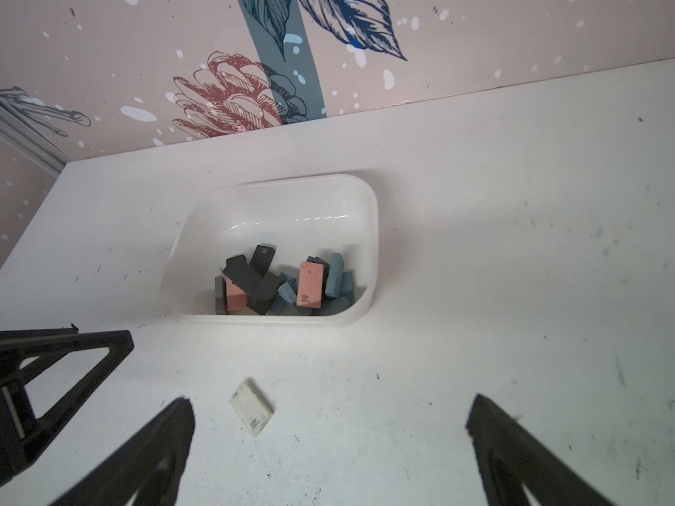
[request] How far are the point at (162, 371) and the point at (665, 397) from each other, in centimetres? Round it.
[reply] roughly 49 cm
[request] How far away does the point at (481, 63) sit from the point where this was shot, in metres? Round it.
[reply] roughly 0.44 m
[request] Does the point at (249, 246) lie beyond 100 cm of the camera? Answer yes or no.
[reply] no
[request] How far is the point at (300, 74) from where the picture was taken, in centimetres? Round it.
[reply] roughly 47 cm
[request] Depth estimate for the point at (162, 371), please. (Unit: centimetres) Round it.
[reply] roughly 34 cm
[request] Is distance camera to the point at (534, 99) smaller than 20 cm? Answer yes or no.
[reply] no
